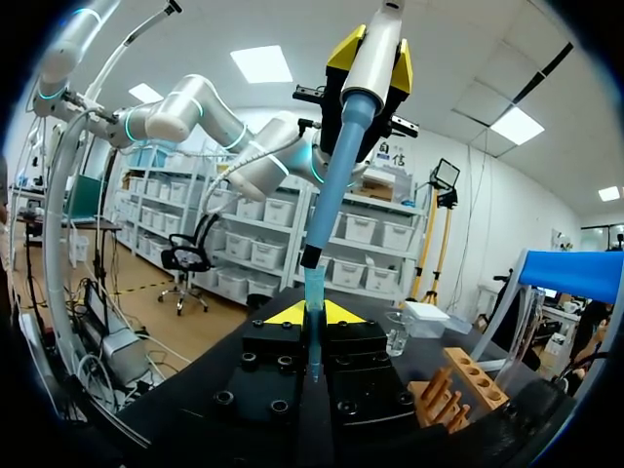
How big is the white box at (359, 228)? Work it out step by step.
Actual span ≈ 25.9 cm
Endpoints: (346, 226), (373, 232)
Span in pixels = √((373 − 346)² + (232 − 226)²) = 28 px
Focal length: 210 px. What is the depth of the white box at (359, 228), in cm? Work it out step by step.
Distance from the camera = focal length × actual span ÷ span in pixels = 210 × 25.9 ÷ 28 = 194.2 cm
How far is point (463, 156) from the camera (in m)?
2.19
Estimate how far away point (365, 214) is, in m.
2.27
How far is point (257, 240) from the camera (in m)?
2.01
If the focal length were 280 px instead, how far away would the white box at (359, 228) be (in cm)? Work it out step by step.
Distance from the camera = focal length × actual span ÷ span in pixels = 280 × 25.9 ÷ 28 = 259.0 cm
